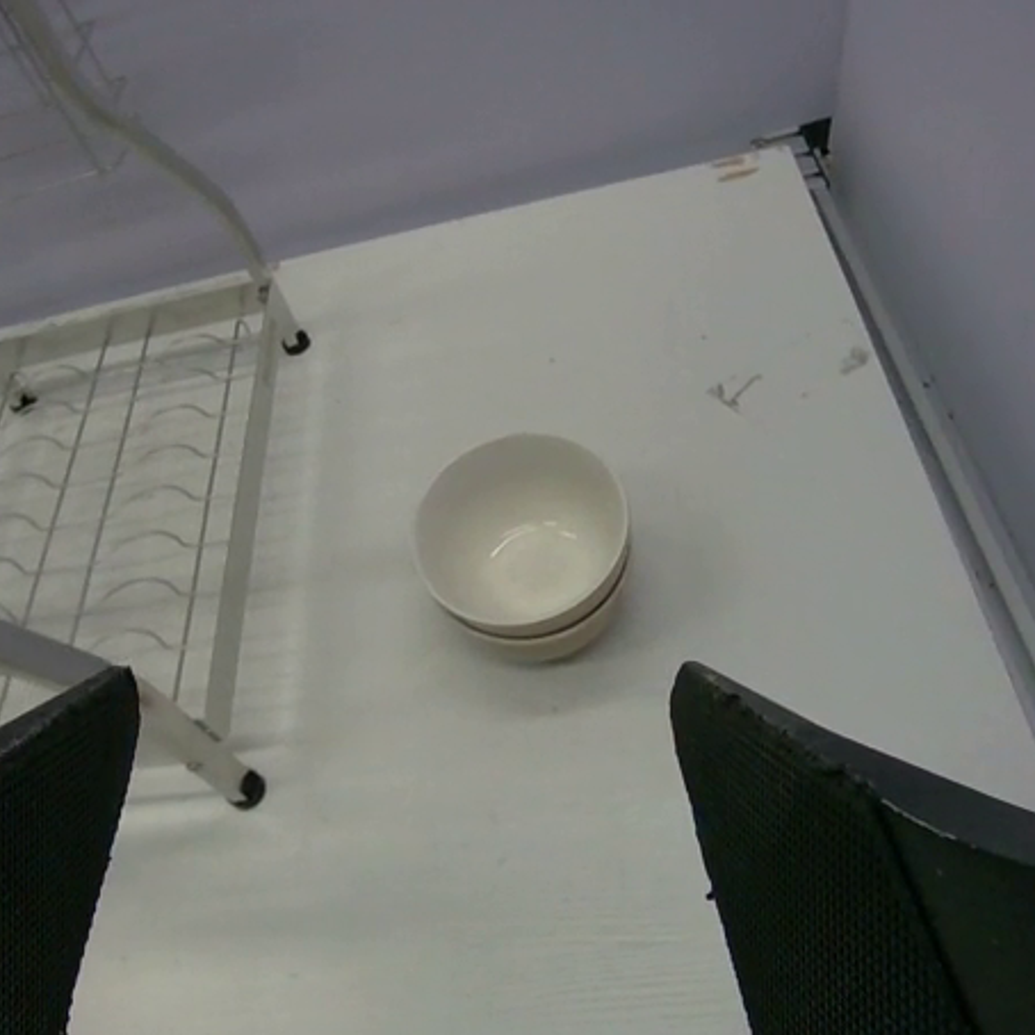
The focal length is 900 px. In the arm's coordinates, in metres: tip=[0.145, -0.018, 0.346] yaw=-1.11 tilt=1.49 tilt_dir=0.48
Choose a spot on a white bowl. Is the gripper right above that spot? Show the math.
White bowl: at (523, 518)
Going straight down, the gripper lands at: (607, 998)
Gap right in the picture ≈ -0.013 m
Gap up in the picture ≈ 0.248 m
Picture right, in the arm's axes = (cos(yaw), sin(yaw)) = (cos(-1.11), sin(-1.11)) = (0.445, -0.896)
Picture up, in the arm's axes = (-sin(yaw), cos(yaw)) = (0.896, 0.445)
Move = gap right × picture right + gap up × picture up = -0.013 × (0.445, -0.896) + 0.248 × (0.896, 0.445) = (0.216, 0.122) m
Goal = tip + move = (0.145, -0.018) + (0.216, 0.122) = (0.361, 0.104) m
Length of the move = √(0.216² + 0.122²) = 0.248 m
Lined up (within 0.02 m)? 0.248 ≥ 0.02, so no
